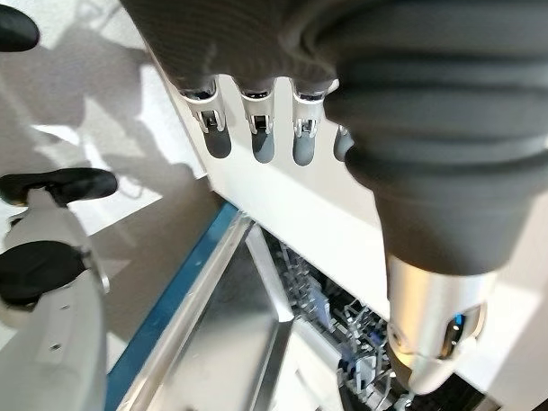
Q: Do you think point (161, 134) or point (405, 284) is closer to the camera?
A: point (405, 284)
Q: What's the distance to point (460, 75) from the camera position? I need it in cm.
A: 4.6 cm
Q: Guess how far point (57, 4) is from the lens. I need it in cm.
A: 50.4 cm
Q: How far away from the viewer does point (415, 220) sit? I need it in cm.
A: 6.5 cm
